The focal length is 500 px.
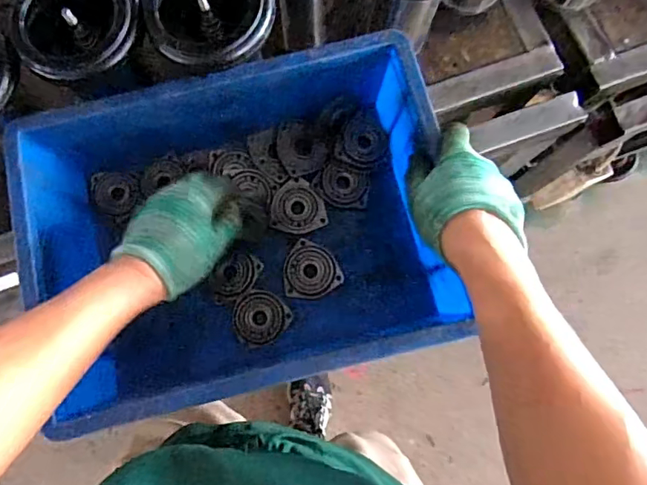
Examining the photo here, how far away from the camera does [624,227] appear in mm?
1508

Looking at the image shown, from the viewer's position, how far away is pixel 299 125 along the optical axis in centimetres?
58.4

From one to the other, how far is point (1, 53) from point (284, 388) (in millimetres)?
1051

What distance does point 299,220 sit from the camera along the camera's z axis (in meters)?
0.59

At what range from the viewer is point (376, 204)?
1.930 ft

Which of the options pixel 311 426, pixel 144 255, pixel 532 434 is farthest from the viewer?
pixel 311 426

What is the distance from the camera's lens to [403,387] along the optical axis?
1.33 meters

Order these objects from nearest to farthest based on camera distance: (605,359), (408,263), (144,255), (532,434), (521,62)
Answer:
1. (532,434)
2. (144,255)
3. (408,263)
4. (521,62)
5. (605,359)

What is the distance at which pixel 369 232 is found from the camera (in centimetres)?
58.5

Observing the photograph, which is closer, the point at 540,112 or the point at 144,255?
the point at 144,255

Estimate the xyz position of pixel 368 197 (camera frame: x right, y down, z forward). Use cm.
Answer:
(5.2, -5.4, 59.0)

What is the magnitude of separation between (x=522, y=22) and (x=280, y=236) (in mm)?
420

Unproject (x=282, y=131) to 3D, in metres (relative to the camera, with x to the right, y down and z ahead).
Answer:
(-0.048, -0.130, 0.583)

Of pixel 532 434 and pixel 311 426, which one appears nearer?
pixel 532 434

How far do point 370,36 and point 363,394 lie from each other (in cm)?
102.5

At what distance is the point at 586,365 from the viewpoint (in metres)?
0.36

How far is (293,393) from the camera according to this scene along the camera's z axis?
128.1 centimetres

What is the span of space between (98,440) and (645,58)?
0.83 meters

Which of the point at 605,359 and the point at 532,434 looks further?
the point at 605,359

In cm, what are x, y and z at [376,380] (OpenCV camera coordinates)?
(13.5, 35.1, 132.8)

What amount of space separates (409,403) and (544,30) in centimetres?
96.1

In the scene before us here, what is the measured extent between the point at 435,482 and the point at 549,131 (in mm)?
985

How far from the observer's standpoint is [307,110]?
1.884 feet
